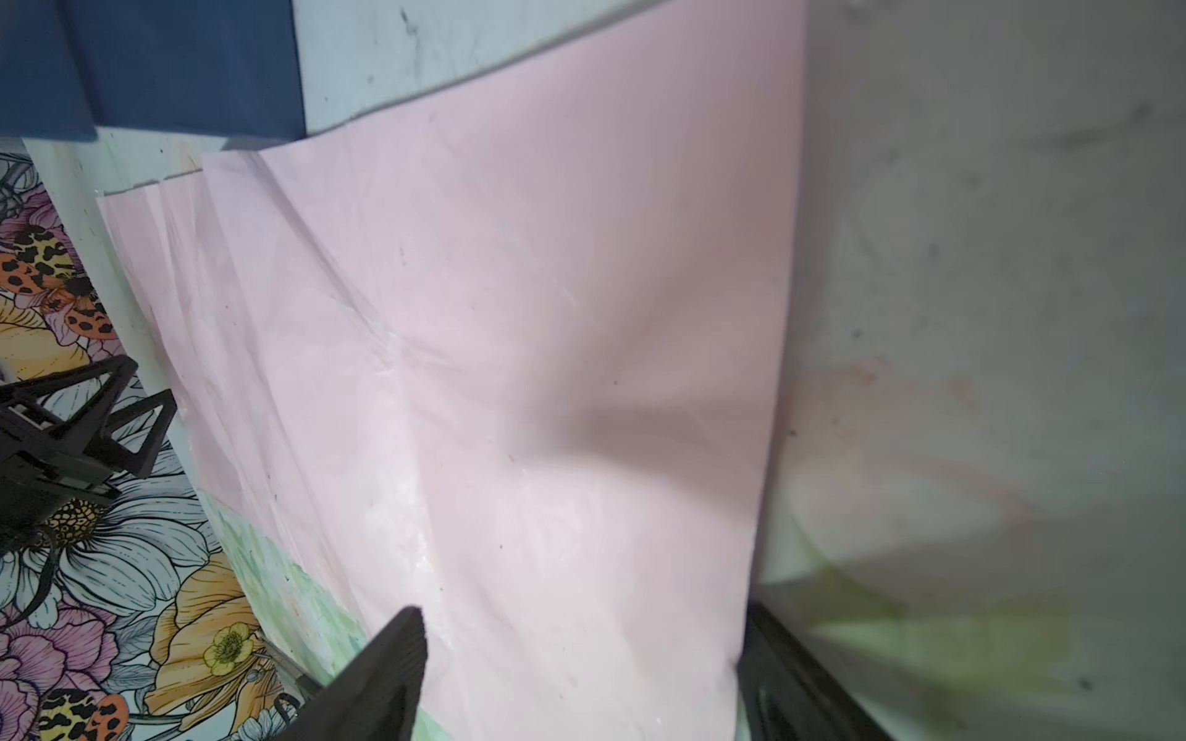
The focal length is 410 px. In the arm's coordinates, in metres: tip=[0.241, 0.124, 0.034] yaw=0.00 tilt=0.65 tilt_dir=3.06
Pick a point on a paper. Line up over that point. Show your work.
Paper: at (463, 302)
Where the gripper would land: (627, 566)
Error right in the image ≈ -0.047 m
Error up in the image ≈ 0.061 m
Image right, in the arm's axes = (cos(yaw), sin(yaw)) = (cos(0.00), sin(0.00)) = (1.000, 0.000)
Image up, in the arm's axes = (-sin(yaw), cos(yaw)) = (0.000, 1.000)
Move = error right × image right + error up × image up = -0.047 × (1.000, 0.000) + 0.061 × (0.000, 1.000) = (-0.047, 0.061) m
Goal = tip + move = (0.241, 0.124) + (-0.047, 0.061) = (0.194, 0.185) m
Length of the move = √((-0.047)² + 0.061²) = 0.077 m
Already lined up (within 0.02 m)? 0.077 ≥ 0.02, so no
